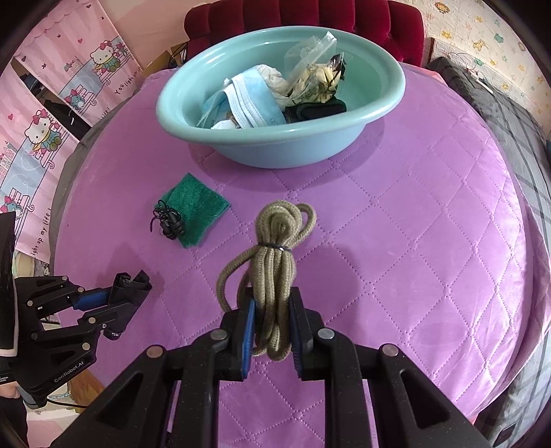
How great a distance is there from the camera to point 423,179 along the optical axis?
0.603 ft

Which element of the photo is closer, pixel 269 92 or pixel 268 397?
pixel 268 397

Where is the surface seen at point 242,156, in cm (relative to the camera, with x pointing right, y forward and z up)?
(-2.8, 18.8, 7.8)

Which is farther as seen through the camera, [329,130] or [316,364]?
[329,130]

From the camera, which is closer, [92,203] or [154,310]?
[154,310]

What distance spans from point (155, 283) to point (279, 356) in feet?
0.554

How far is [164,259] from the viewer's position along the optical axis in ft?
0.712

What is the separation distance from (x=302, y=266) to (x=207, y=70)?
11.42 inches

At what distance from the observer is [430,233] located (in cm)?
16.6

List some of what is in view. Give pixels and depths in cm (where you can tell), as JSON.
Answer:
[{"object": "pale blue plastic basin", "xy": [172, 114], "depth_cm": 16.3}, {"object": "dark band", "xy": [268, 245]}, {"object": "blue face mask", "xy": [255, 103], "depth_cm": 19.1}]

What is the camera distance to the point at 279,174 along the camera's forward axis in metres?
0.223

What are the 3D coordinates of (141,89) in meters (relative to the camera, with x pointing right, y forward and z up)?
(-0.336, 0.364, 0.384)

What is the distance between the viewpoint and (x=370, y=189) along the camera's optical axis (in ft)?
0.642

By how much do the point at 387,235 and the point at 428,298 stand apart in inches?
2.87

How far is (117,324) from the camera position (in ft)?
0.475

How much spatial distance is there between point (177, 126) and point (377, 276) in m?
0.212

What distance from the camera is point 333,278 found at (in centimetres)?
17.8

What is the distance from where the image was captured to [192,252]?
213 millimetres
